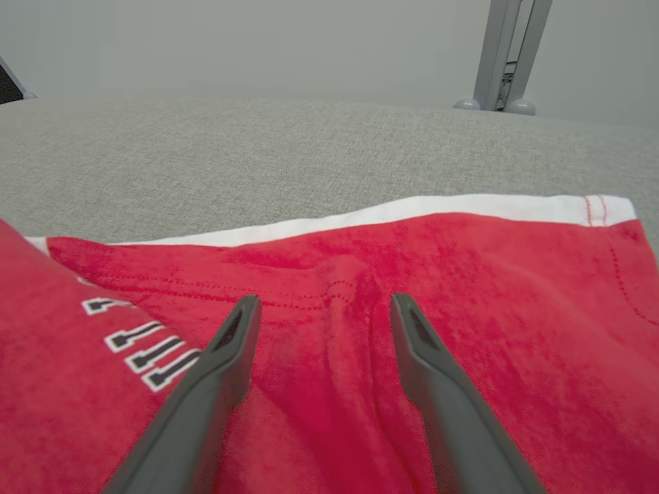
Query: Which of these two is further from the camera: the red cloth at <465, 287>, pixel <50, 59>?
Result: pixel <50, 59>
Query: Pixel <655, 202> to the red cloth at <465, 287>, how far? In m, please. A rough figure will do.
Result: 0.12
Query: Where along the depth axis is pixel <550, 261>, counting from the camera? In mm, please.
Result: 131
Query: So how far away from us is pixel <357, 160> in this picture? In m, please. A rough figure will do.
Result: 0.20
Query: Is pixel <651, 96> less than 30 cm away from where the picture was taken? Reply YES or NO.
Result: NO
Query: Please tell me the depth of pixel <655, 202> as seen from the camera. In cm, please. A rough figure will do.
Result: 16
